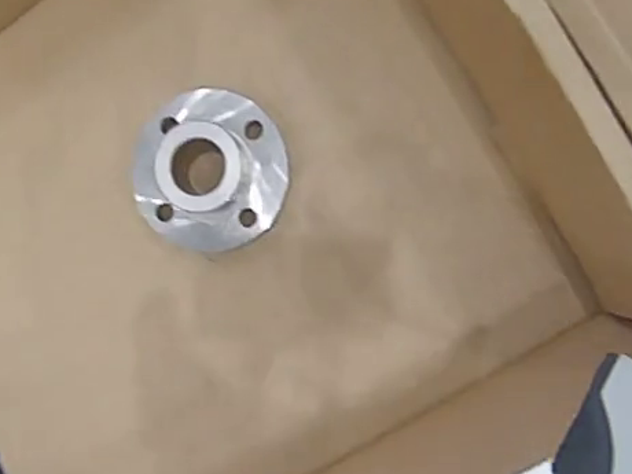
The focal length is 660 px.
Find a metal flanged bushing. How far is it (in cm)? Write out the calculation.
Location: (208, 166)
Edge pixels: (192, 247), (231, 93)
Size in the image = √((231 - 192)² + (247 - 93)²) = 159 px
True size ≈ 5.4 cm
Distance = focal length · true size / size in the image = 660 · 5.4 / 159 = 22.4 cm
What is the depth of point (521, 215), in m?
0.218
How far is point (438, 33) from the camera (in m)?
0.215
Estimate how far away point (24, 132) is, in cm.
24.4
